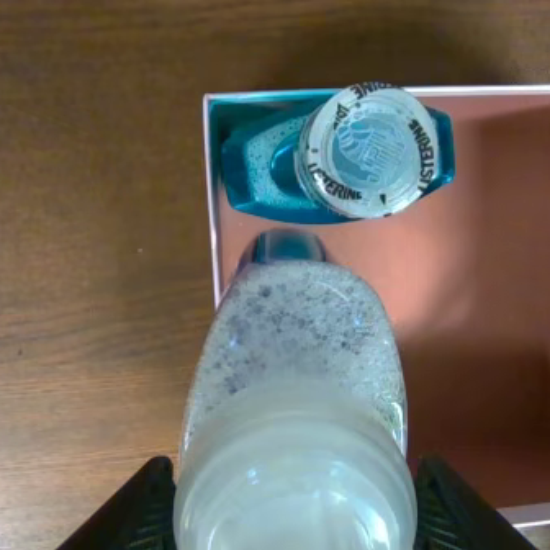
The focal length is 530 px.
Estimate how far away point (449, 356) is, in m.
0.320
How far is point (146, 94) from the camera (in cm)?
28.2
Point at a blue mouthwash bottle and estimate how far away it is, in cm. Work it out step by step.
Pixel: (341, 157)
Edges: (330, 99), (346, 220)
Apparent span = sqrt((346 - 330)^2 + (220 - 99)^2) = 122 px
Actual span: about 2.8 cm
Depth = focal length * actual span / apparent span = 530 * 2.8 / 122 = 12.2 cm
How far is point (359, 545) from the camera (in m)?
0.078
